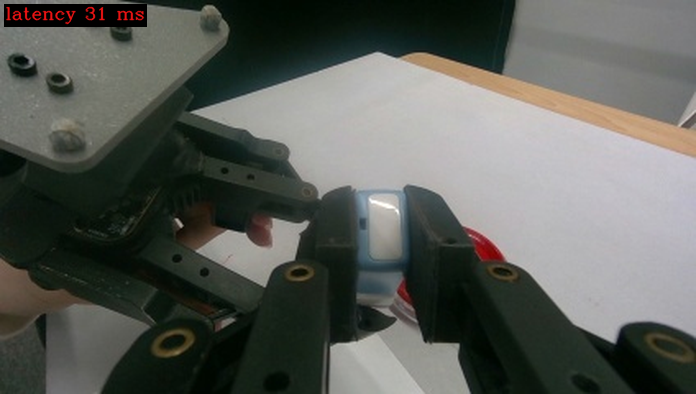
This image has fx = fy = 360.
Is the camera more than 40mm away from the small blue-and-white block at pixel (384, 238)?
yes
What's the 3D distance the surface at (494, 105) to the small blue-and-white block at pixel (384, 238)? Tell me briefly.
Somewhere around 387mm.
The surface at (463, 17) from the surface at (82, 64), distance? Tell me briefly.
They're about 1346mm apart.
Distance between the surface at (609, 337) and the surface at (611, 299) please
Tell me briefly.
Roughly 28mm in a straight line.
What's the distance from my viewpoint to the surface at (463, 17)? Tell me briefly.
Around 1208mm.
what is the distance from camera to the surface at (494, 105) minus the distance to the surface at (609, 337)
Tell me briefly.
Approximately 225mm.
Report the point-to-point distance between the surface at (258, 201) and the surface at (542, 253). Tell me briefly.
Straight line: 203mm.
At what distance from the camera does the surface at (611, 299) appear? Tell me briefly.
The surface at (611, 299) sits about 216mm away.
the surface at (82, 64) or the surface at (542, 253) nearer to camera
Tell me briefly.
The surface at (82, 64) sits closer.
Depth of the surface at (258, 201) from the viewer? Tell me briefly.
148mm.
